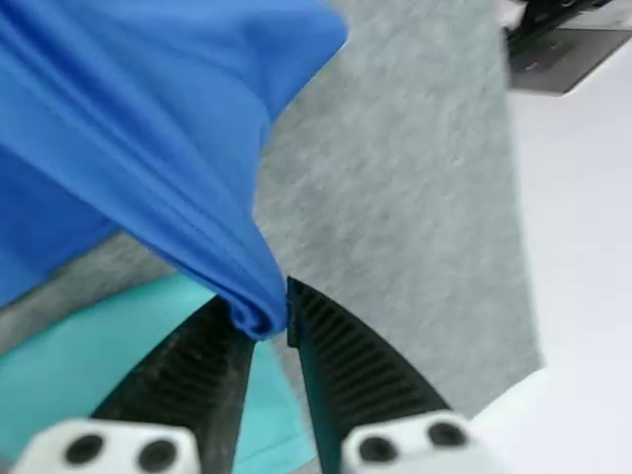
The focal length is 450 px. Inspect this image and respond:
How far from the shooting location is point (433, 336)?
414 millimetres

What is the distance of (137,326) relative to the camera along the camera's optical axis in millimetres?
222

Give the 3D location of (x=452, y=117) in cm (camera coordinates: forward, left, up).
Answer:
(33.1, -10.4, 8.5)

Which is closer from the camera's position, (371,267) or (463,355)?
(371,267)

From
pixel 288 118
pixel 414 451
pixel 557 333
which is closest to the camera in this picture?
pixel 414 451

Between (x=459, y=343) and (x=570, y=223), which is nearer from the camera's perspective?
(x=459, y=343)

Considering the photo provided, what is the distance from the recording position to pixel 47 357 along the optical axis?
0.714ft

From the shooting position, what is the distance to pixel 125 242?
24.0cm

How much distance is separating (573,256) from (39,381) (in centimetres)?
61.8

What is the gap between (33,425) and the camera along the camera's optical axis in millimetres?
222

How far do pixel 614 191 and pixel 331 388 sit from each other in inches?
28.25

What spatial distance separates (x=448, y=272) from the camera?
396 mm

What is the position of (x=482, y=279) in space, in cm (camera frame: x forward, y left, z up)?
(42.2, -16.1, -4.4)

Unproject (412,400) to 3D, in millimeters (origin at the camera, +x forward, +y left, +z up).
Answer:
(90, -20, -33)

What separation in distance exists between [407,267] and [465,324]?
0.112 metres

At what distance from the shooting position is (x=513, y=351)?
48.9 centimetres

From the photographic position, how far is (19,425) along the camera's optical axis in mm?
222

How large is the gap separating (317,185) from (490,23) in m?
0.170

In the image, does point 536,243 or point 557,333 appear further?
point 536,243

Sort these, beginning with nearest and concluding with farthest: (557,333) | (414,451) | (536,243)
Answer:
1. (414,451)
2. (557,333)
3. (536,243)

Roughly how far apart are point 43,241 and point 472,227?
1.049 feet

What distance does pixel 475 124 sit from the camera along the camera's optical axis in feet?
1.128
